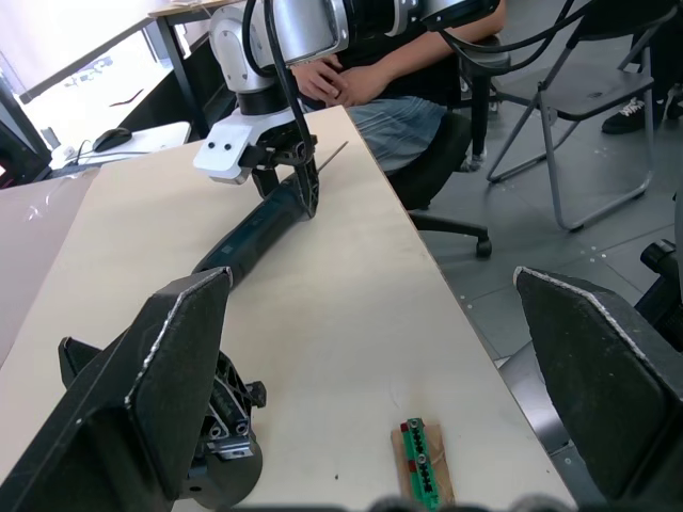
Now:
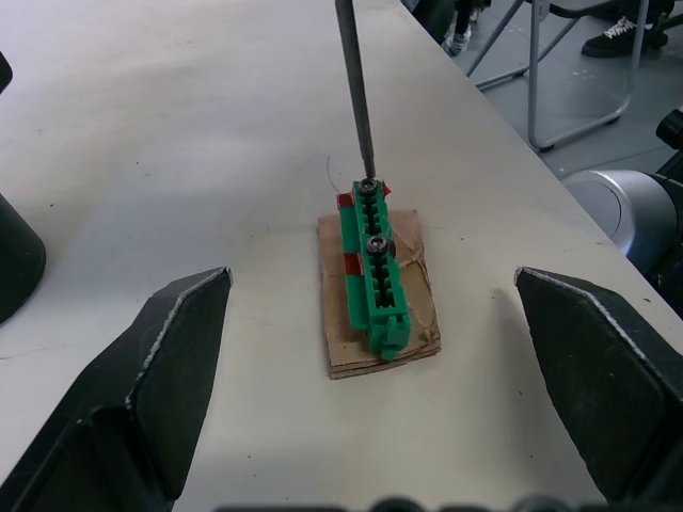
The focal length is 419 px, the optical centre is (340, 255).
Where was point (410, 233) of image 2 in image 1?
[437, 440]
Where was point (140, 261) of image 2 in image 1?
[309, 459]
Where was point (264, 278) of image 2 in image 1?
[370, 468]
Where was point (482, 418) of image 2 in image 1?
out of view
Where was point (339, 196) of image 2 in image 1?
[402, 426]
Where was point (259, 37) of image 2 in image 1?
[341, 284]
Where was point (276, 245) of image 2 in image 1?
[373, 448]
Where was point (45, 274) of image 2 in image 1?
[265, 467]
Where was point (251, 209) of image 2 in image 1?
[358, 425]
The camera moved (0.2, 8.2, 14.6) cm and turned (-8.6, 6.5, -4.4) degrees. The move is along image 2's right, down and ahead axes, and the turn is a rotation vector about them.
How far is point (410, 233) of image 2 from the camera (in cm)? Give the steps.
Same point in image 1: (437, 440)
Lens distortion: small
Without the rotation = (437, 440) rotated by (8.6, -6.5, 4.4) degrees = (373, 371)
Shift in y = 371 - 233 = 138 px
Pixels from centre = 371 - 255 = 116 px
Depth = (focal length · move down - pixels from centre · move ahead) / shift = (419 · 8.2 - 116 · 14.6) / 138 = (3435.8 - 1693.6) / 138 = 1742.2 / 138 = 12.6 cm
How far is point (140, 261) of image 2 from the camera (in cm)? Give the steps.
Same point in image 1: (309, 459)
Lens distortion: small
Without the rotation = (309, 459) rotated by (8.6, -6.5, 4.4) degrees = (251, 384)
Shift in y = 384 - 261 = 123 px
Pixels from centre = 384 - 255 = 129 px
Depth = (focal length · move down - pixels from centre · move ahead) / shift = (419 · 8.2 - 129 · 14.6) / 123 = (3435.8 - 1883.4) / 123 = 1552.4 / 123 = 12.6 cm
